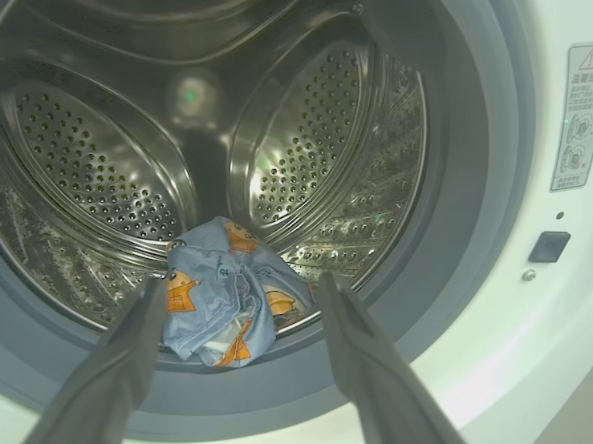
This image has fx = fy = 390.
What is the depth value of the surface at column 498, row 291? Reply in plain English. Roughly 27.1 centimetres.
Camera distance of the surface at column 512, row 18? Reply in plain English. Maybe 18.1 centimetres.
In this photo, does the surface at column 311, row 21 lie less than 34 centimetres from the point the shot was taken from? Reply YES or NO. NO
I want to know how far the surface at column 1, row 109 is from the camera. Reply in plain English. That's 42.9 centimetres.
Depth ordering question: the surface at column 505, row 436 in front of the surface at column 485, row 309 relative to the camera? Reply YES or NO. NO
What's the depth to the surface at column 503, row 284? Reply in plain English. Its depth is about 26.9 centimetres.
